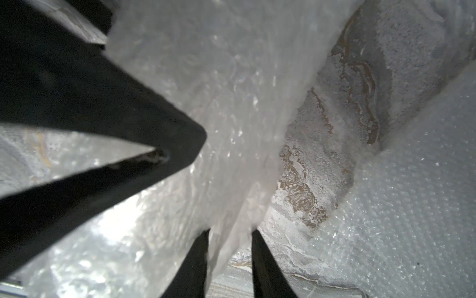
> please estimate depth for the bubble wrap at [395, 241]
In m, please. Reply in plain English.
Approximately 0.211 metres.
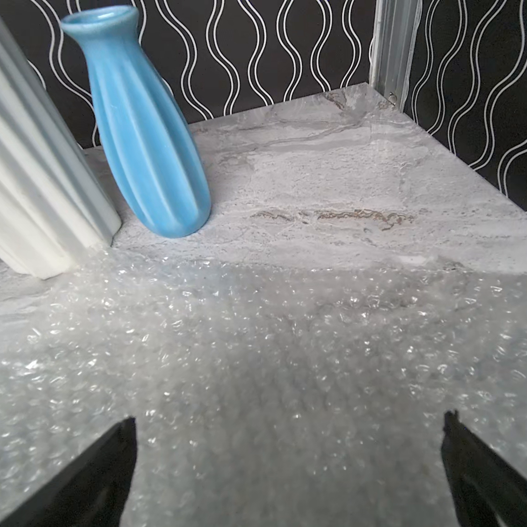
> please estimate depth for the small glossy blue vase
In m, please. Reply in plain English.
Approximately 0.184 metres.
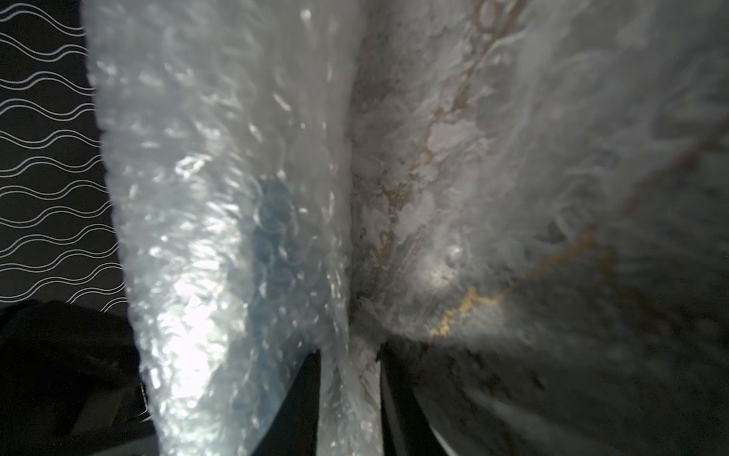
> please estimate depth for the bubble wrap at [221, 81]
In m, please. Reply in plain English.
Approximately 0.060 metres.
